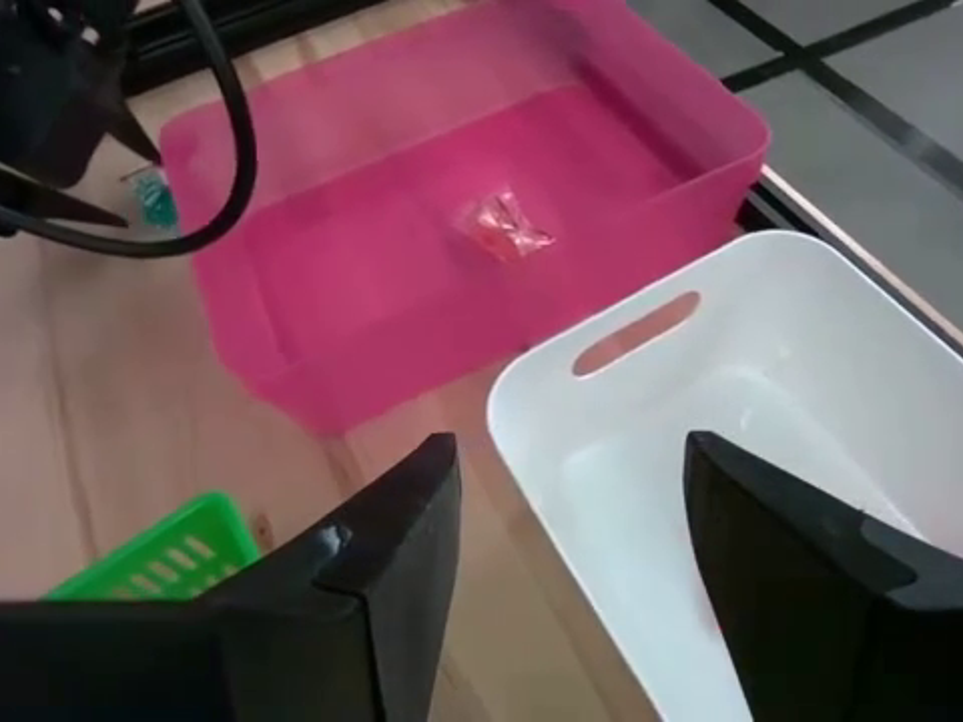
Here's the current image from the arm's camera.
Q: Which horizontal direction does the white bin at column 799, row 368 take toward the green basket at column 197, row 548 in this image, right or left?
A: Left.
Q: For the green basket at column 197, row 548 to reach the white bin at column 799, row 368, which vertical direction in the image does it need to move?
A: Up.
